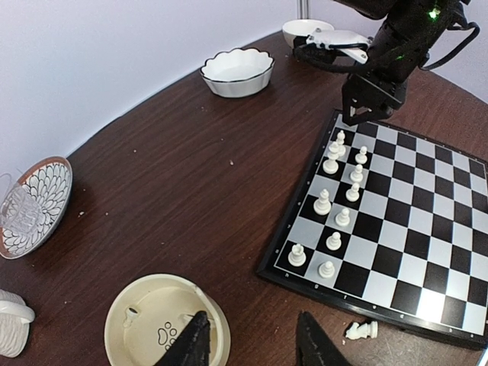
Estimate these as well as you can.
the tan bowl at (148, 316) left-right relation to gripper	Left.
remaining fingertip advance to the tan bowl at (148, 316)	9.8 centimeters.
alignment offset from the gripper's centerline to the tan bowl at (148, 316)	Left: 11.3 centimeters and down: 13.7 centimeters.
